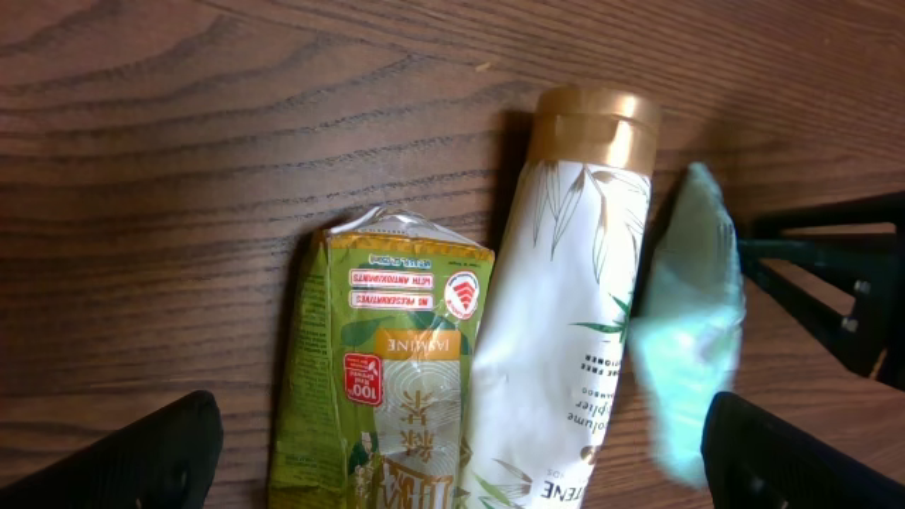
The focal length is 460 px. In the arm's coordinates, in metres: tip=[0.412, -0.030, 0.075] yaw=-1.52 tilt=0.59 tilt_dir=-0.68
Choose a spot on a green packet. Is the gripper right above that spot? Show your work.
Green packet: pixel (393, 270)
Spot straight below the gripper: (395, 370)
Offset right in the image ≈ -0.001 m
Offset up in the image ≈ 0.028 m
Image right, in the arm's axes = (cos(yaw), sin(yaw)) = (cos(-1.52), sin(-1.52)) = (0.051, -0.999)
Image up, in the arm's axes = (-sin(yaw), cos(yaw)) = (0.999, 0.051)
Move = offset right × image right + offset up × image up = -0.001 × (0.051, -0.999) + 0.028 × (0.999, 0.051) = (0.028, 0.002) m
Goal = tip + move = (0.412, -0.030) + (0.028, 0.002) = (0.440, -0.028) m
Length of the move = √(0.028² + 0.002²) = 0.028 m
Lined up (within 0.02 m)? 0.028 ≥ 0.02, so no
